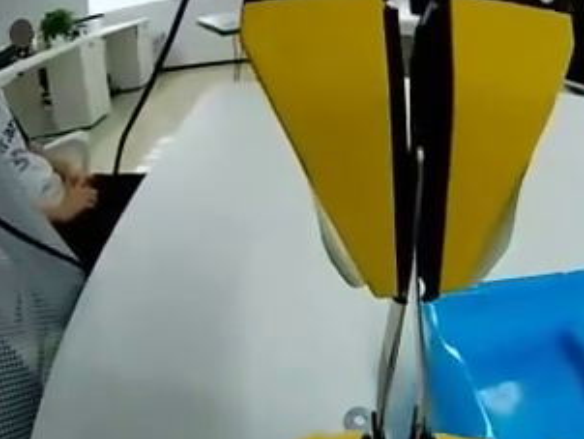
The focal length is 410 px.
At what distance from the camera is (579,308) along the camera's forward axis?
7.68 inches

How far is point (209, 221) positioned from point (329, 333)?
16.5 cm

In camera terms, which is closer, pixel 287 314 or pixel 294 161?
pixel 287 314

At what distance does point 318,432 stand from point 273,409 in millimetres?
27

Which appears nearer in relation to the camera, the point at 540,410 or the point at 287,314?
the point at 540,410

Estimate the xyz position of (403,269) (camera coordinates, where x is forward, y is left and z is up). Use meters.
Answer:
(0.064, -0.018, -0.008)

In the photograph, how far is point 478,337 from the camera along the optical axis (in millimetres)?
201

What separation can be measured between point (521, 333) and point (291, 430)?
0.142 meters

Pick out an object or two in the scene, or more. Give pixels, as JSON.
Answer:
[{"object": "thin metal tweezers", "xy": [393, 341]}]

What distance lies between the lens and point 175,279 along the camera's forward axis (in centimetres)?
29.5

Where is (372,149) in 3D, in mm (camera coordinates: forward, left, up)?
(57, -11, 10)

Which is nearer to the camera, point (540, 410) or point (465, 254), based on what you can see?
point (465, 254)

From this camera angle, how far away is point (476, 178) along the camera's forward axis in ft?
0.185

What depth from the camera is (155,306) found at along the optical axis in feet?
0.890

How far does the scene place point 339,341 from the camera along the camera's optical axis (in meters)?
0.234

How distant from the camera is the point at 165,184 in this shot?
0.426 metres

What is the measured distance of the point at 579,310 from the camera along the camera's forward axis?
0.641 feet

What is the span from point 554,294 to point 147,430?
23.7 cm
